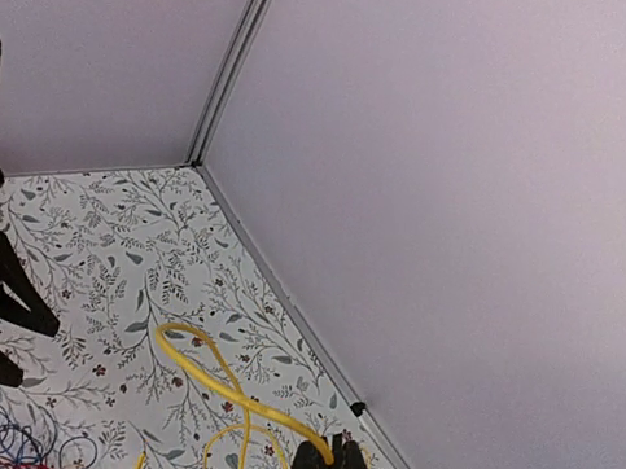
### Which has the larger distance to the camera, the spot at pixel (114, 250) or the spot at pixel (44, 447)? Return JSON.
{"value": "spot at pixel (114, 250)"}

### Is the spot at pixel (184, 18) less than 400 millimeters away from where the picture was taken? Return JSON.
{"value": false}

### Less than 300 millimeters between the lens and the spot at pixel (110, 294)? Return JSON.
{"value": false}

### Checking: how far is the spot at pixel (608, 435) from my camera right now in millimeters? Return JSON.
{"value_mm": 389}

### From the camera's viewpoint, is the spot at pixel (555, 27) closer in than the spot at pixel (258, 43)? Return JSON.
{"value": true}

